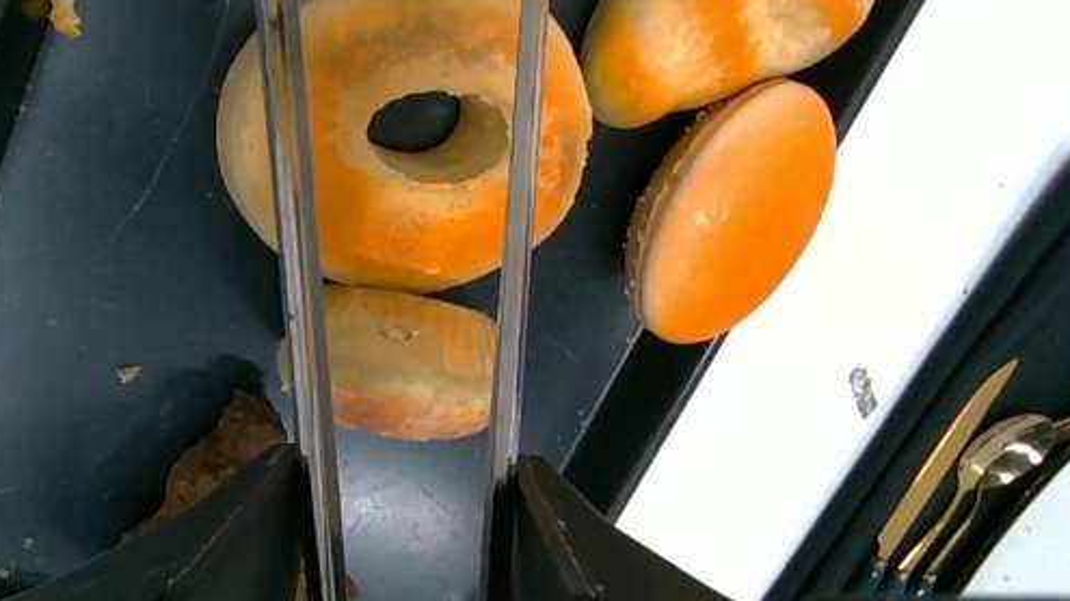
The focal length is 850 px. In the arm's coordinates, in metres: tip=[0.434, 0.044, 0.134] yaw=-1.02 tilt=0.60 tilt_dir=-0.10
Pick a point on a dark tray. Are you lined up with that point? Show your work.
Dark tray: at (74, 245)
Spot straight below the gripper: (268, 284)
Offset right in the image ≈ -0.050 m
Offset up in the image ≈ 0.016 m
Image right, in the arm's axes = (cos(yaw), sin(yaw)) = (cos(-1.02), sin(-1.02)) = (0.523, -0.852)
Image up, in the arm's axes = (-sin(yaw), cos(yaw)) = (0.852, 0.523)
Move = offset right × image right + offset up × image up = -0.050 × (0.523, -0.852) + 0.016 × (0.852, 0.523) = (-0.013, 0.051) m
Target = tip + move = (0.434, 0.044) + (-0.013, 0.051) = (0.421, 0.095) m
Length of the move = √((-0.013)² + 0.051²) = 0.053 m
Lined up (within 0.02 m)? 0.053 ≥ 0.02, so no
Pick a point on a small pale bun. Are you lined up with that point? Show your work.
Small pale bun: at (409, 357)
Spot straight below the gripper: (268, 284)
Offset right in the image ≈ 0.022 m
Offset up in the image ≈ -0.004 m
Image right, in the arm's axes = (cos(yaw), sin(yaw)) = (cos(-1.02), sin(-1.02)) = (0.523, -0.852)
Image up, in the arm's axes = (-sin(yaw), cos(yaw)) = (0.852, 0.523)
Move = offset right × image right + offset up × image up = 0.022 × (0.523, -0.852) + (-0.004) × (0.852, 0.523) = (0.008, -0.021) m
Target = tip + move = (0.434, 0.044) + (0.008, -0.021) = (0.442, 0.023) m
Length of the move = √(0.008² + (-0.021)²) = 0.022 m
Lined up (within 0.02 m)? 0.022 ≥ 0.02, so no
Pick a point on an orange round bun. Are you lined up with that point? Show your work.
Orange round bun: at (731, 206)
Spot straight below the gripper: (268, 284)
Offset right in the image ≈ 0.127 m
Offset up in the image ≈ 0.022 m
Image right, in the arm's axes = (cos(yaw), sin(yaw)) = (cos(-1.02), sin(-1.02)) = (0.523, -0.852)
Image up, in the arm's axes = (-sin(yaw), cos(yaw)) = (0.852, 0.523)
Move = offset right × image right + offset up × image up = 0.127 × (0.523, -0.852) + 0.022 × (0.852, 0.523) = (0.085, -0.097) m
Target = tip + move = (0.434, 0.044) + (0.085, -0.097) = (0.519, -0.053) m
Length of the move = √(0.085² + (-0.097)²) = 0.129 m
Lined up (within 0.02 m)? 0.129 ≥ 0.02, so no
